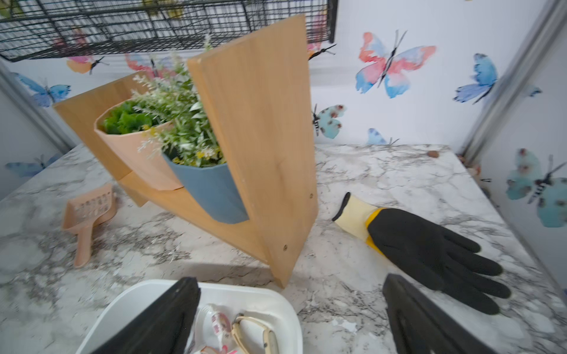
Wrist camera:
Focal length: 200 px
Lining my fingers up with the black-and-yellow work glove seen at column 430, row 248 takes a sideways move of 9 in right.
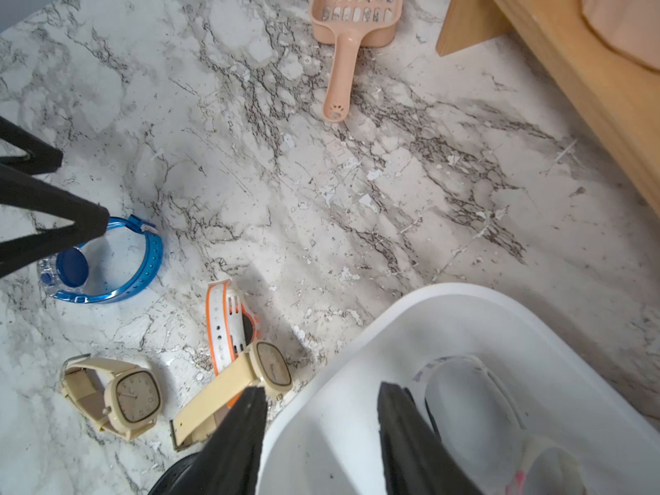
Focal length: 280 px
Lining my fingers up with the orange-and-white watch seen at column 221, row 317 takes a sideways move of 2 in left.
